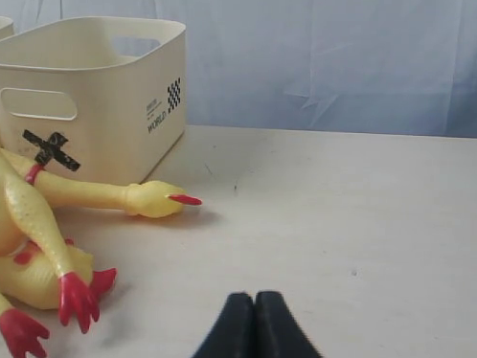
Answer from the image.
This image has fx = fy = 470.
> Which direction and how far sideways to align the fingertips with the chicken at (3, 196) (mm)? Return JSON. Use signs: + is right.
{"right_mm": -189}
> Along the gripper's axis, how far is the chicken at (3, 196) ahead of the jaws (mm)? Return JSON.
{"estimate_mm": 244}
